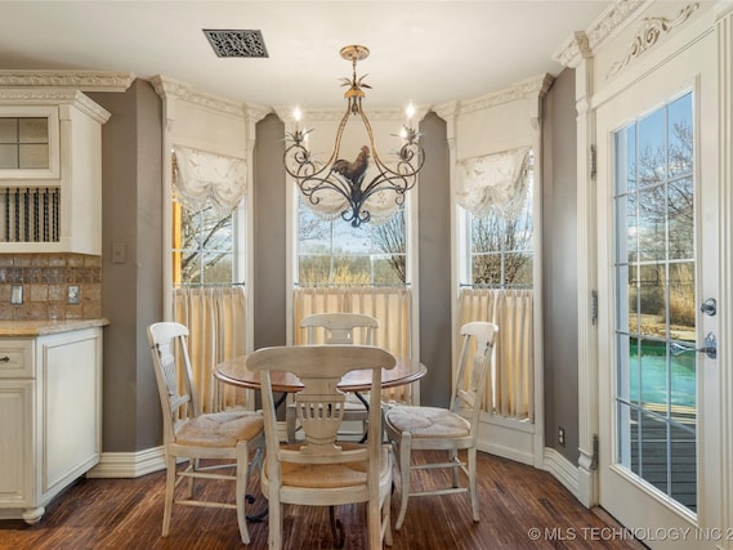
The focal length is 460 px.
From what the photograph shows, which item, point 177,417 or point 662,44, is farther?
point 177,417

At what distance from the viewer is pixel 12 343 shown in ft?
7.50

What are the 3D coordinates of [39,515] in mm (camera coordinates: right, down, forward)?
(-1679, 1236, 2314)

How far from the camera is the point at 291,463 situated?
6.02 ft

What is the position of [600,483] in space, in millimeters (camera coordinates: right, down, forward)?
(1244, 1109, 2493)

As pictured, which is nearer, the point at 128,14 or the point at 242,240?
the point at 128,14

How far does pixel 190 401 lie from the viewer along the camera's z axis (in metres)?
2.77

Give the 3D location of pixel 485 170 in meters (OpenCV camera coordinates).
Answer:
(0.86, -0.76, 3.38)

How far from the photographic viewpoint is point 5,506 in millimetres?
2278

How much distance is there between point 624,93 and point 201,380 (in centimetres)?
308

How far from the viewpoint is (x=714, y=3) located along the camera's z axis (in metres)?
1.74

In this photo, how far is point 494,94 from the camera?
10.9 ft

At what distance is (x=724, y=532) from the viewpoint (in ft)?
5.57

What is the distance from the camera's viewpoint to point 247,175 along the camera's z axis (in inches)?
137

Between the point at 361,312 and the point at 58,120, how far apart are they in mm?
2306

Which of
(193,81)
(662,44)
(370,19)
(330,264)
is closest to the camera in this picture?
(662,44)

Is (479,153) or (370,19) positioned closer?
(370,19)

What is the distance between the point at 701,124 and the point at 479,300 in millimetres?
1819

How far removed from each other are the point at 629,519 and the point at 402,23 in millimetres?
2704

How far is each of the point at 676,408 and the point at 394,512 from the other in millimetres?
1436

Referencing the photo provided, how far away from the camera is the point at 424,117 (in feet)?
11.7

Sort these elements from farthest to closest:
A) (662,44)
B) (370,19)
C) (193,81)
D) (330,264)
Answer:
1. (330,264)
2. (193,81)
3. (370,19)
4. (662,44)

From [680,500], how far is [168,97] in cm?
357
